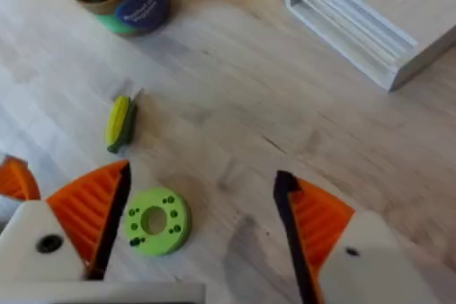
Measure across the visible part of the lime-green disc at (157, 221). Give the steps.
Physical size ~ 8.4 cm
Edges: (157, 188), (157, 254)
Apparent size = 254 - 188 = 66 px
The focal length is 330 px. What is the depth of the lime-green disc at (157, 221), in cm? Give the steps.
Distance = focal length * physical size / apparent size = 330 * 8.4 / 66 = 42.0 cm
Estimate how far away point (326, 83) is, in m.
0.421
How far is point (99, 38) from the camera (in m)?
0.569
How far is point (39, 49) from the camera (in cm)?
60.9
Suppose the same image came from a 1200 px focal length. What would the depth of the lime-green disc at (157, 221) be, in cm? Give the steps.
Distance = focal length * physical size / apparent size = 1200 * 8.4 / 66 = 152.7 cm
